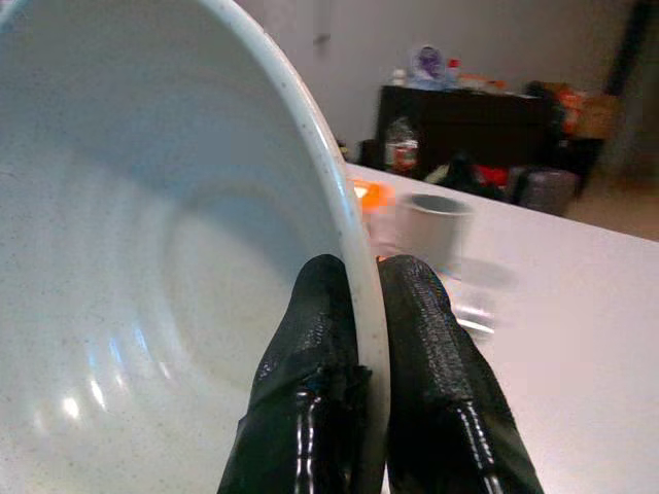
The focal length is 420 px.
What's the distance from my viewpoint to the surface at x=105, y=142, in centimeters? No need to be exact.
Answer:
13 cm
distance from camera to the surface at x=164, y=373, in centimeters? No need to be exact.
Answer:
14 cm
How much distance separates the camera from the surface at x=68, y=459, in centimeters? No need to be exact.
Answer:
14 cm
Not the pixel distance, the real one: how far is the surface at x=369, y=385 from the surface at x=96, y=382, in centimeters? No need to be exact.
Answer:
13 cm
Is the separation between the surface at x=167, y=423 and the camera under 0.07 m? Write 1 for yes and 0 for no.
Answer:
0
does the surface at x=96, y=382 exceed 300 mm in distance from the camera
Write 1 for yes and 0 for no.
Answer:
0
